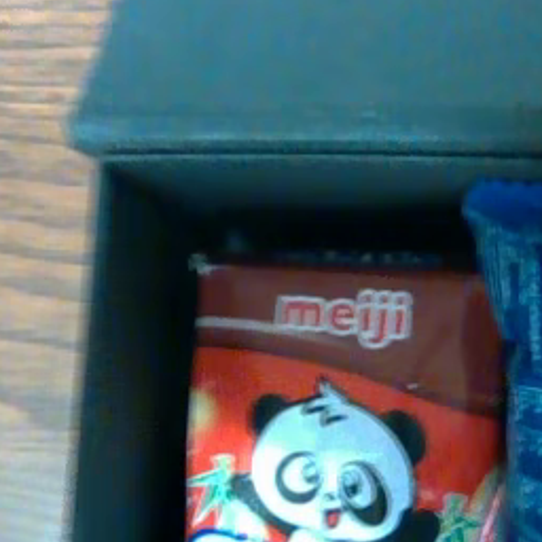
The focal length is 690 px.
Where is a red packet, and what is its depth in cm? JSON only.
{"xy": [344, 441], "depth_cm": 11.7}
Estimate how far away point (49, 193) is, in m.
0.20
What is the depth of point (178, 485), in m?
0.14
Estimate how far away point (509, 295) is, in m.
0.10
